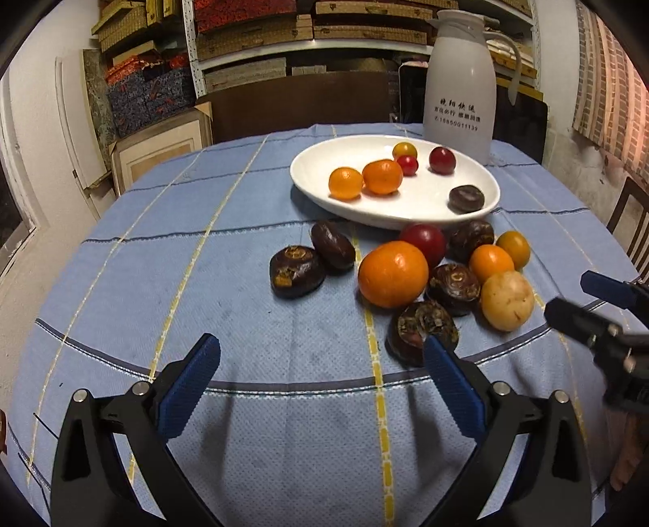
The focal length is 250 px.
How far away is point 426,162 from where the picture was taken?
33.6 centimetres

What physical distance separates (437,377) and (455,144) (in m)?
0.405

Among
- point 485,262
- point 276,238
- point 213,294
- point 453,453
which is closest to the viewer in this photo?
point 453,453

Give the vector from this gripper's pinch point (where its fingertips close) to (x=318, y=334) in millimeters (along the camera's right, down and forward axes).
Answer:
(-1, 10, 31)

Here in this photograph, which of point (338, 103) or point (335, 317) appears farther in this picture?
point (338, 103)

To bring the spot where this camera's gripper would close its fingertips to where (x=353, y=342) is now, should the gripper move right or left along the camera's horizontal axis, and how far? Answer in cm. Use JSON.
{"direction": "right", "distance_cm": 2.1}

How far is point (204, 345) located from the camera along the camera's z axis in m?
0.097

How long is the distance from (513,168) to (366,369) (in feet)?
1.583

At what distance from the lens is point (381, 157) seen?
0.353m

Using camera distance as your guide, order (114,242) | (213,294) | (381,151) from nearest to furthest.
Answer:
(213,294)
(114,242)
(381,151)

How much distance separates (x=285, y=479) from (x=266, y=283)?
0.470 ft

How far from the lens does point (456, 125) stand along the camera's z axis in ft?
1.058

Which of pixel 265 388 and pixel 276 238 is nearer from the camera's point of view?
pixel 265 388

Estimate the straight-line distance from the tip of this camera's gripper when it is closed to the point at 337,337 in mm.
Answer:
32

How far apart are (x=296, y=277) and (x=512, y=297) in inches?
5.84

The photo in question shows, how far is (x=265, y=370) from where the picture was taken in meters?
0.144

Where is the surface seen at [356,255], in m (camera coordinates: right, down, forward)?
(0.031, -0.010, 0.212)

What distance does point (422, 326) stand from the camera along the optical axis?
13.2 cm

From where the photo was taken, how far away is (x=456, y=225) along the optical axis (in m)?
0.189

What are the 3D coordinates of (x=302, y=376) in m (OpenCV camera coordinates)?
(-0.011, 0.066, 0.140)

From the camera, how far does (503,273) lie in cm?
13.9

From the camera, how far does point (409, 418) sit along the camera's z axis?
114mm

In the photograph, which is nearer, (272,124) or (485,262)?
(485,262)

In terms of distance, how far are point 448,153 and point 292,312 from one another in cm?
29.6

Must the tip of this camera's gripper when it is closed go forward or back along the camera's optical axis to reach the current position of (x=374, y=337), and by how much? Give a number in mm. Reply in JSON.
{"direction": "forward", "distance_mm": 25}

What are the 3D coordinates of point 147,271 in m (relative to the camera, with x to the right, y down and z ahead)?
(-0.184, 0.005, 0.220)

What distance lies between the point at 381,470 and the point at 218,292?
0.574 feet
